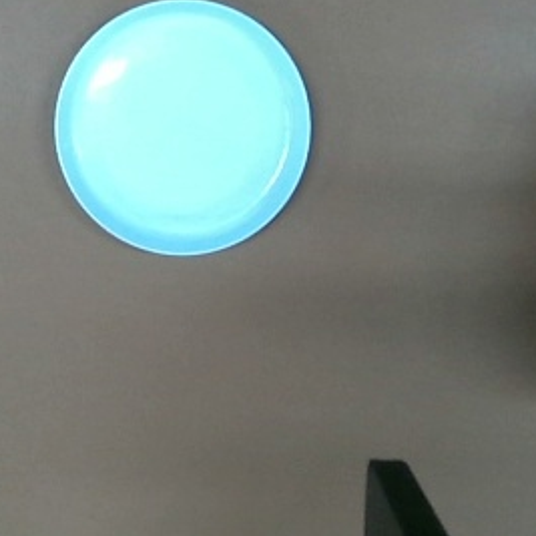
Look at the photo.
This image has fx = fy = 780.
For a two-finger grasp, how wide is the light blue plate at (181, 119)? (in millimetres) Format: JSON
Answer: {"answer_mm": 186}
